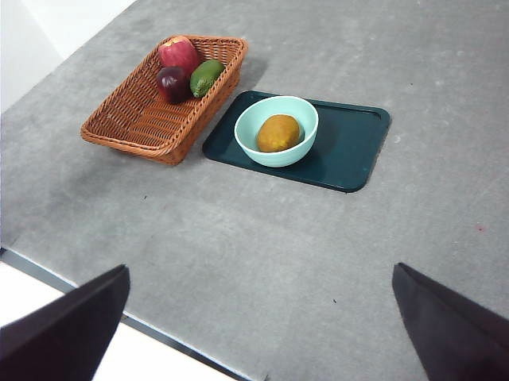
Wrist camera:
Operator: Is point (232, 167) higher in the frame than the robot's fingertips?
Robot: Yes.
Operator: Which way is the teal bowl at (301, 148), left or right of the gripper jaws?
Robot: Right!
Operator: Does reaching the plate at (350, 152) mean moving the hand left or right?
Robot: Right for the plate at (350, 152).
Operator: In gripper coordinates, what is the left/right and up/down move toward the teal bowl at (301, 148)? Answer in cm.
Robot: In the gripper's own frame, pointing the fingers straight at the teal bowl at (301, 148) calls for a shift of 5.5 cm to the right and 5.0 cm down.
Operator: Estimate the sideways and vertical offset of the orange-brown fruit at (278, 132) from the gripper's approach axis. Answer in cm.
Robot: Shift 2.5 cm to the right and 3.6 cm down.
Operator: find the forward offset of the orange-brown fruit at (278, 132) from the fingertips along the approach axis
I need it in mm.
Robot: Around 402 mm forward.
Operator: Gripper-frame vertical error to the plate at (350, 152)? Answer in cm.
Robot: The up/down offset of the plate at (350, 152) from the tool axis, in the gripper frame, is 6.5 cm down.
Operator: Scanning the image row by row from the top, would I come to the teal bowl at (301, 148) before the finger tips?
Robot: Yes.
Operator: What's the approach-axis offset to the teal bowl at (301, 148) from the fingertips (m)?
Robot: Close to 0.363 m.
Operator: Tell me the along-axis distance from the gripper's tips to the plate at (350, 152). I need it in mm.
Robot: 400 mm in the pointing direction.
